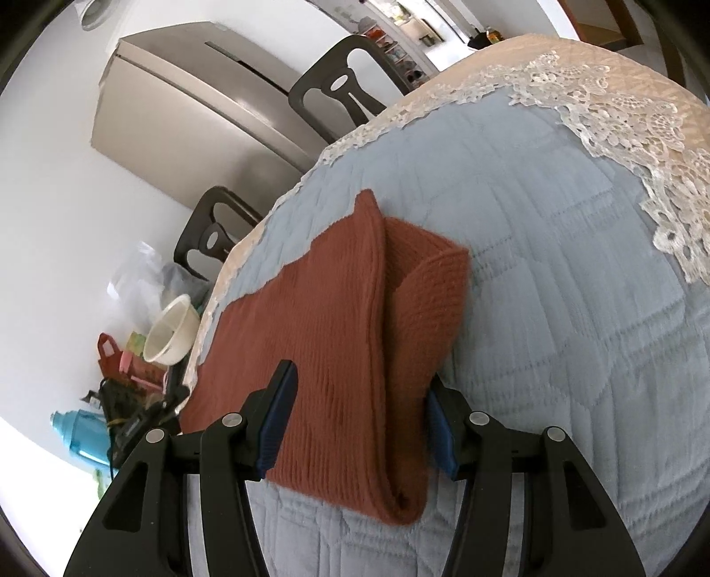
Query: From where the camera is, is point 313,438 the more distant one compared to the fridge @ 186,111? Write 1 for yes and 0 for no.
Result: 0
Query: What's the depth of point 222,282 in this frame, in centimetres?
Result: Maybe 58.0 centimetres.
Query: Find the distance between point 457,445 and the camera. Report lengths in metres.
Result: Approximately 0.065 metres.
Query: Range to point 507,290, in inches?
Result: I'd say 4.1 inches.
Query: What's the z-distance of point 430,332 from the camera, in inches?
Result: 4.0 inches, roughly.
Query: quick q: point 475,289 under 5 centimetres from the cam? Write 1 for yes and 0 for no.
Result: 0
